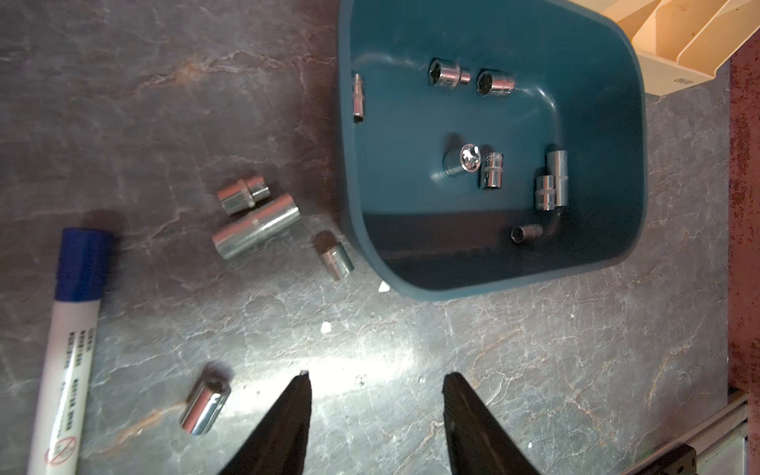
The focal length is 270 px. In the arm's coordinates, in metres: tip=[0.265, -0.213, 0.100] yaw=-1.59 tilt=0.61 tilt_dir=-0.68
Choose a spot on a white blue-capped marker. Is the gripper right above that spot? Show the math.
White blue-capped marker: at (69, 350)
Where the gripper would land: (323, 317)
Error right in the picture ~ -0.118 m
Error up in the picture ~ 0.003 m
Picture right, in the arm's axes = (cos(yaw), sin(yaw)) = (cos(-1.59), sin(-1.59)) = (-0.019, -1.000)
Picture up, in the arm's axes = (-sin(yaw), cos(yaw)) = (1.000, -0.019)
Move = error right * picture right + error up * picture up = -0.118 * (-0.019, -1.000) + 0.003 * (1.000, -0.019) = (0.005, 0.118) m
Target = tip + move = (0.265, -0.213) + (0.005, 0.118) = (0.270, -0.095) m
Distance to move = sqrt(0.005**2 + 0.118**2) = 0.118 m
Lined up (within 0.02 m)? 0.118 >= 0.02, so no
